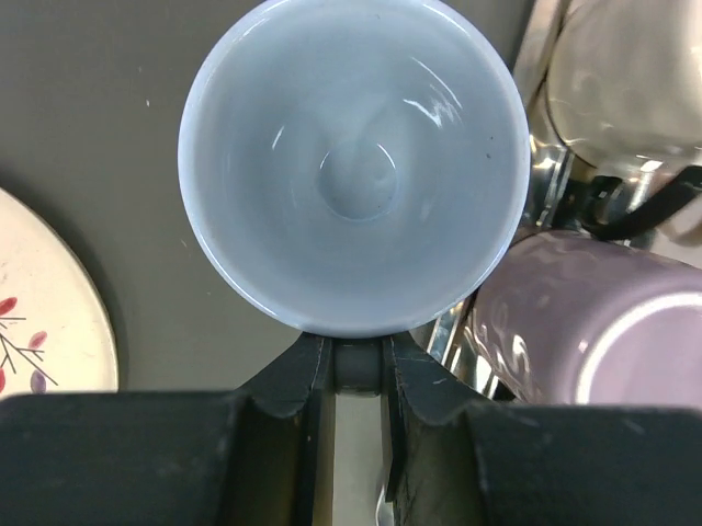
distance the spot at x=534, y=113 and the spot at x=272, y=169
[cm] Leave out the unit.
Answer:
14.3
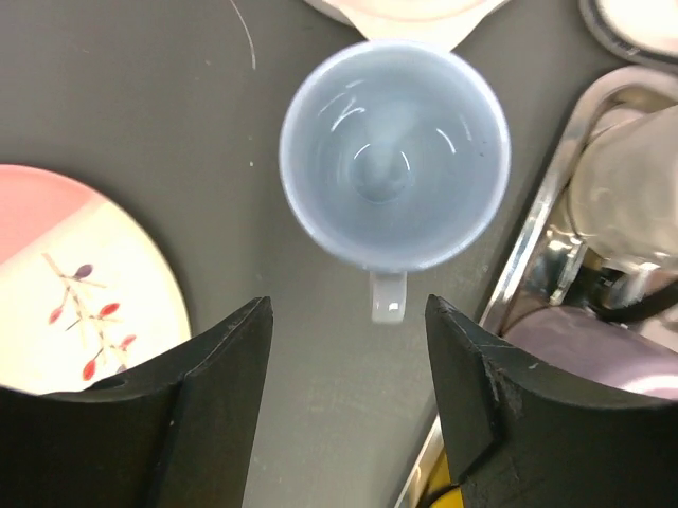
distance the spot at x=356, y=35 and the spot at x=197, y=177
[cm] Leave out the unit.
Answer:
12.5
